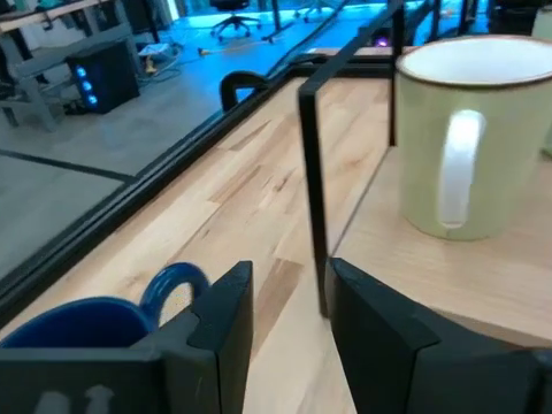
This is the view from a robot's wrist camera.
what sideways direction should the light green mug at <481, 91> move in to be centred in the image horizontally?
left
Judging by the photo, is the blue mug at <94, 322> more to the left or more to the right than the light green mug at <481, 91>?
left
To get the blue mug at <94, 322> to the light green mug at <481, 91>, which way does it have to go in the frame: down or up?
up
Is a 20 cm forward movement of the gripper going to overshoot the light green mug at <481, 91> with the fingertips? Yes or no?
yes
